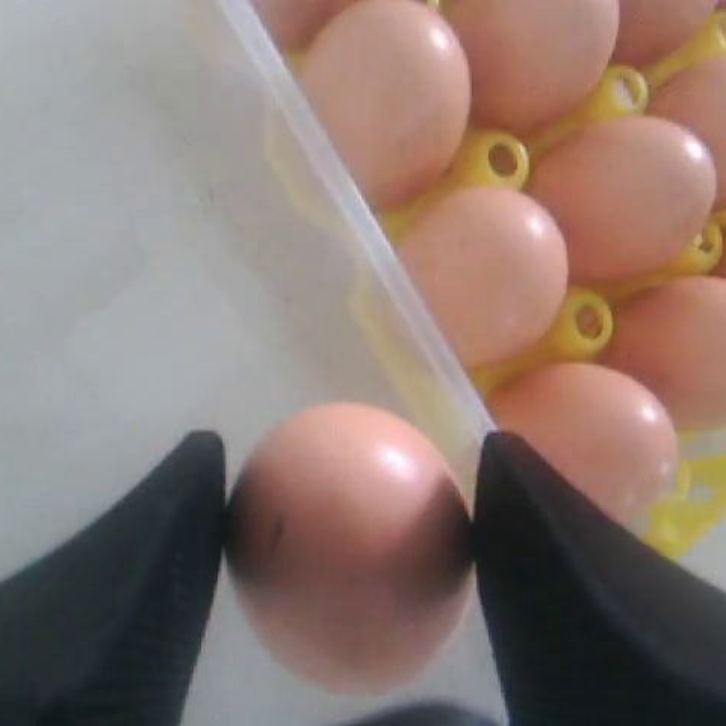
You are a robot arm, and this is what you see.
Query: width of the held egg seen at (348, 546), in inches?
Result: about 1.5 inches
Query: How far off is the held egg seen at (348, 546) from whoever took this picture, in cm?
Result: about 11.0 centimetres
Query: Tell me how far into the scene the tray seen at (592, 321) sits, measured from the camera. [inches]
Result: about 7.9 inches
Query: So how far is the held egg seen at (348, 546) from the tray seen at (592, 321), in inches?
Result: about 4.6 inches
